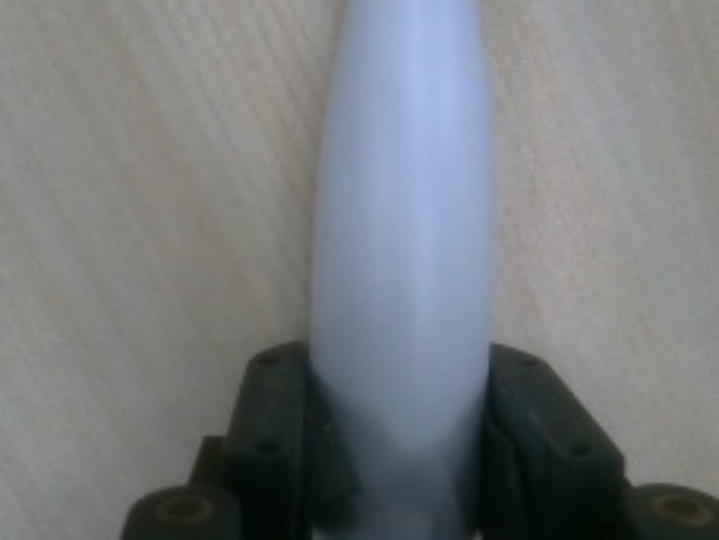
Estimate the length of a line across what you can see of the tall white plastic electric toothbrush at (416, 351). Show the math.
Physical size ≈ 2.3 cm
Edge pixels: (310, 347), (486, 354)
Size in pixels = sqrt((486 - 310)^2 + (354 - 347)^2) = 176 px
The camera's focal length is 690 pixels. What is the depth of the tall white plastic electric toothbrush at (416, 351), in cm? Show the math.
Depth = focal length * physical size / size in pixels = 690 * 2.3 / 176 = 9.0 cm
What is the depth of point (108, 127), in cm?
10.5
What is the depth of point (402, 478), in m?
0.085
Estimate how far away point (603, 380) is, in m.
0.115
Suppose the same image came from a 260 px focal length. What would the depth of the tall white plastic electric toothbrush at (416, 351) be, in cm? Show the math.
Depth = focal length * physical size / size in pixels = 260 * 2.3 / 176 = 3.4 cm
